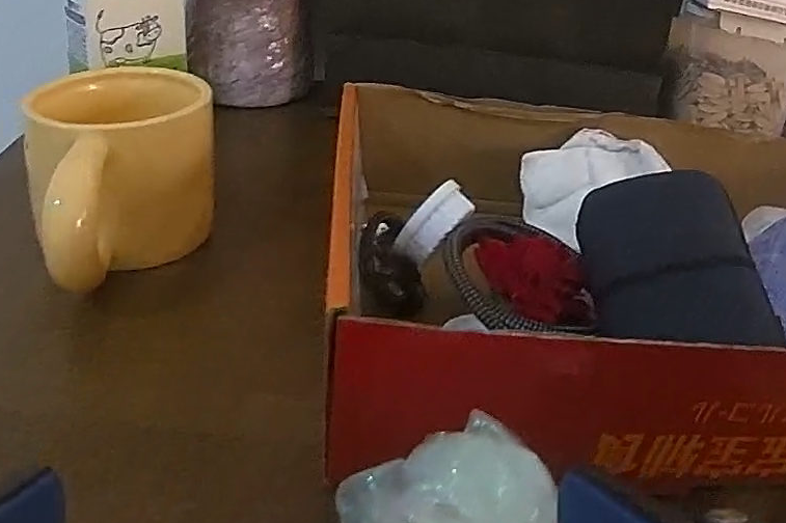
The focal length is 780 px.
Suppose a robot drags the yellow ceramic mug a little to the right. Relative to the image, is that toward the centre or away from the centre?
(A) away from the centre
(B) toward the centre
B
If the yellow ceramic mug were shoved to the right across the picture, would it head toward the edge or the middle?
(A) the edge
(B) the middle
B
